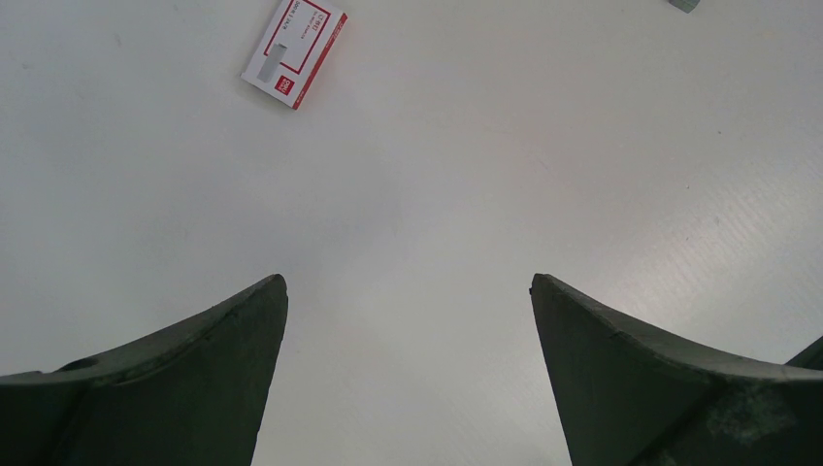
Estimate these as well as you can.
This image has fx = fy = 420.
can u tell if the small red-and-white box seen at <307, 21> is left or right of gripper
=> left
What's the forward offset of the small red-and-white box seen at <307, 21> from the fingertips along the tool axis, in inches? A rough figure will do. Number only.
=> 8
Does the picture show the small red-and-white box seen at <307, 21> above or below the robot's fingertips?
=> above
